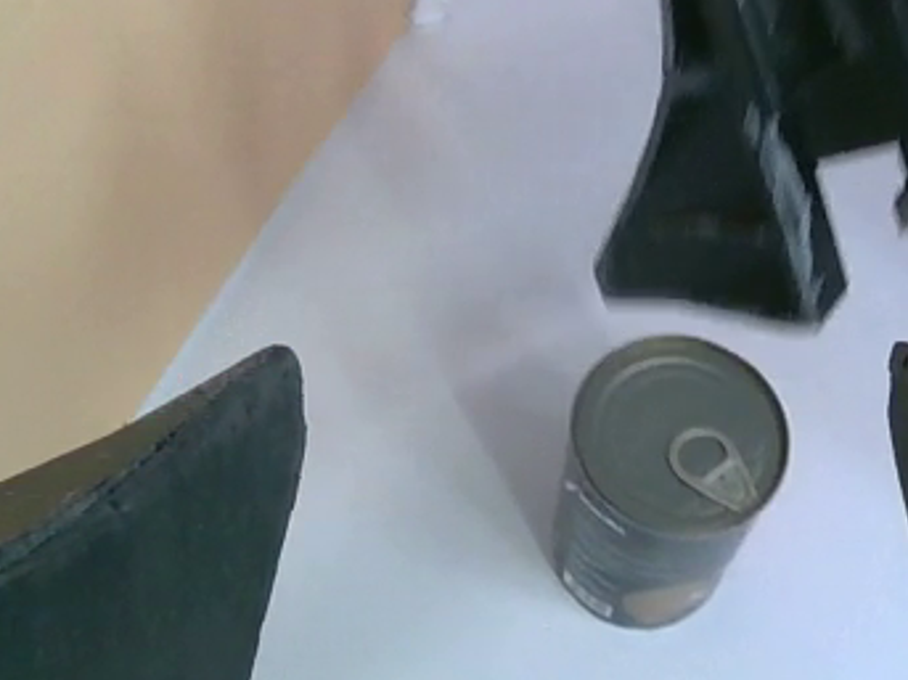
(1) my fingertips and the dark can: how far apart?
Solution: 20.6 cm
